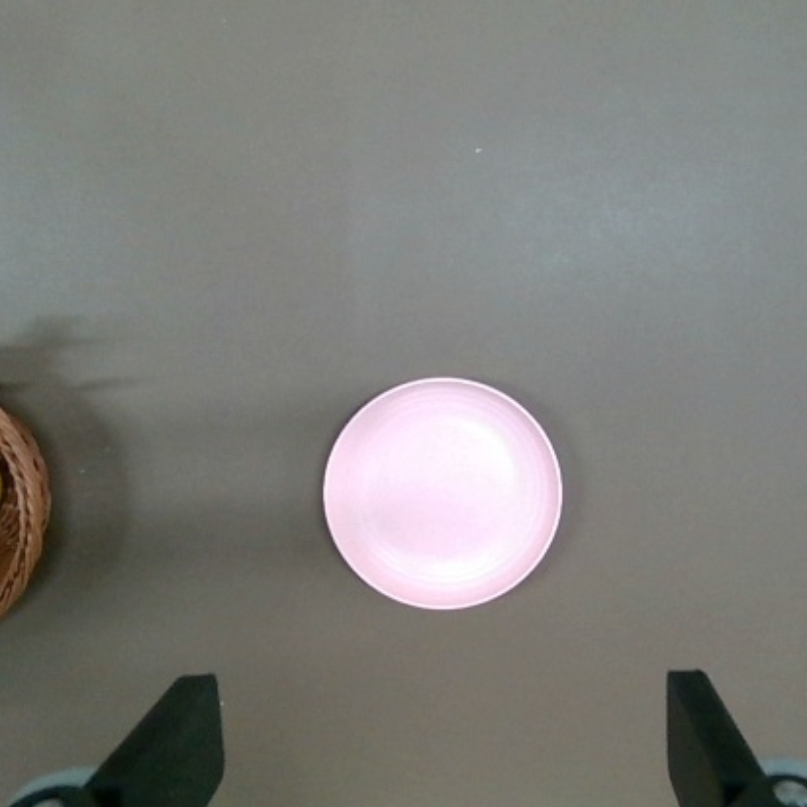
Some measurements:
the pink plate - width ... 197 mm
